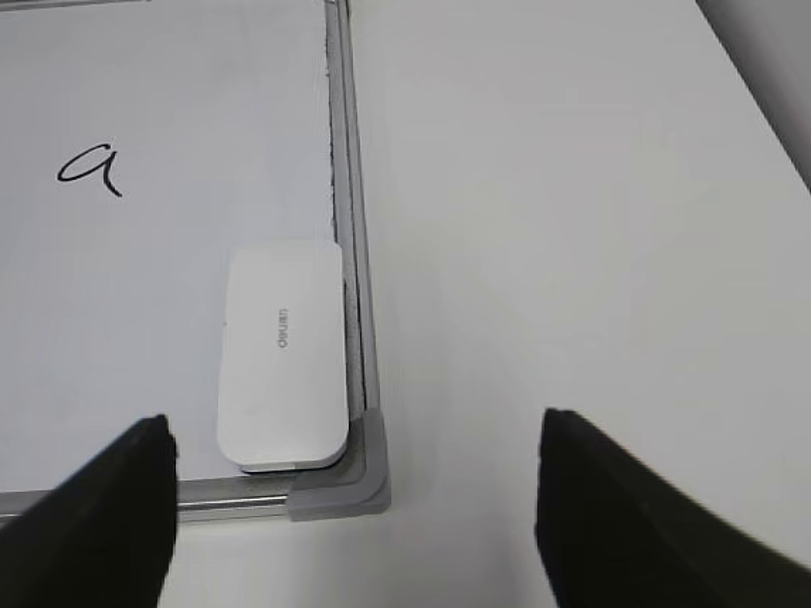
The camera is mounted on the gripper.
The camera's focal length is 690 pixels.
Does the end effector need a leftward or rightward shift to align with the eraser at (282, 356)? Going by the photo, left.
how much further does the gripper need to advance to be level with the eraser at (282, 356)
Answer in inches. A rough figure will do. Looks like 8 inches.
